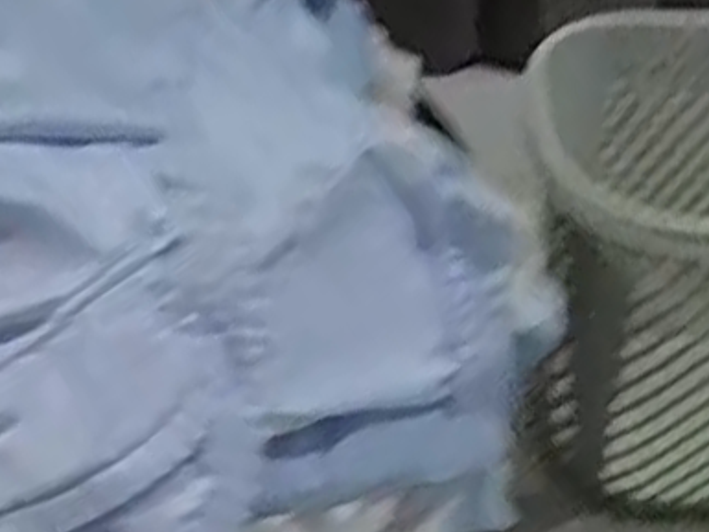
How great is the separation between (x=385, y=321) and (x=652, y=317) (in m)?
0.41

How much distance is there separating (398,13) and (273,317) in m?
1.12

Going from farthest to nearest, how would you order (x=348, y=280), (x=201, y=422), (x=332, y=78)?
(x=332, y=78) > (x=348, y=280) > (x=201, y=422)

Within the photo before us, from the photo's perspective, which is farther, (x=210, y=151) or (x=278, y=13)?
(x=278, y=13)

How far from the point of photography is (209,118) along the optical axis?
68.6 centimetres

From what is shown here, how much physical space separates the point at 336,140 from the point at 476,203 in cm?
8.6

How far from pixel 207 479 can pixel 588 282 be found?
555mm

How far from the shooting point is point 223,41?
78.8 cm

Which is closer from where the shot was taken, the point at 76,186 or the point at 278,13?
the point at 76,186

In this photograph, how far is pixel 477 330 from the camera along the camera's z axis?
0.73 m

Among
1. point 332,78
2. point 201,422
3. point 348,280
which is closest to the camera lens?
point 201,422

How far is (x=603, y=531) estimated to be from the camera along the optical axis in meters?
1.20

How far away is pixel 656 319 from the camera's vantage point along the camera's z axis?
1038 mm

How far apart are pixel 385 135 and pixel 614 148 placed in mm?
549

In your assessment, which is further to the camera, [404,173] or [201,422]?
[404,173]

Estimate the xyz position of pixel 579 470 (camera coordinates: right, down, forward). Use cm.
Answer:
(21.7, 19.7, 118.8)

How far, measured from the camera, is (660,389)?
109.9 cm

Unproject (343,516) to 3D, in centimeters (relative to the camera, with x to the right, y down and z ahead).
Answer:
(-0.6, 14.0, 69.4)

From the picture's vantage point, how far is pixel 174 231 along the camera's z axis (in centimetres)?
64.8

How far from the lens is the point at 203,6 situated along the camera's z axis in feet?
2.68

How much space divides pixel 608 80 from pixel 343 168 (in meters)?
0.54

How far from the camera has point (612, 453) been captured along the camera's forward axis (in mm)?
1150

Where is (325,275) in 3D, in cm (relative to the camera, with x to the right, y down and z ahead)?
(-1.6, 0.5, 69.1)
